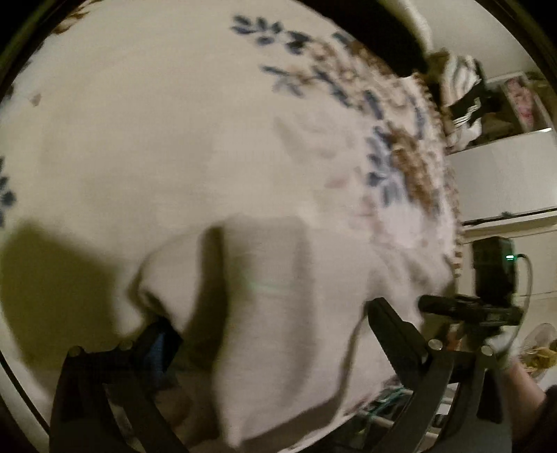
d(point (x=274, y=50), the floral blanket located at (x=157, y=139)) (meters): 0.134
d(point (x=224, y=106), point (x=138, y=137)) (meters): 0.054
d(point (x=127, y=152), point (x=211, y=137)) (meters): 0.047
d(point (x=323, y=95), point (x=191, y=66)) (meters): 0.117
